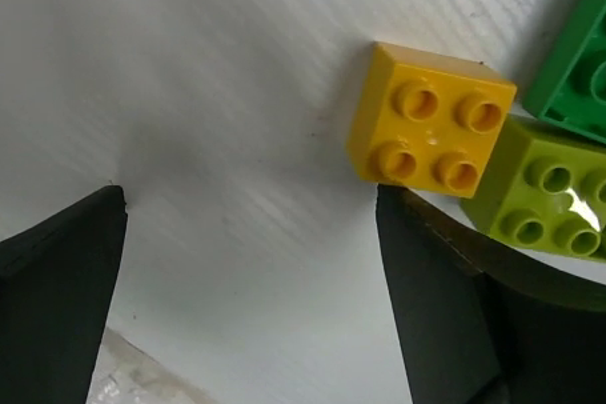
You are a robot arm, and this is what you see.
1. Is the yellow lego at (430, 114) farther right than the robot hand? Write 1 for yes and 0 for no.
1
2. Getting the green brick at (557, 194) to the yellow lego at (430, 114) means moving it which way on screen, right or left?
left
3. To place the yellow lego at (430, 114) at the green brick at (557, 194), would a person move it down or up in the picture?
down
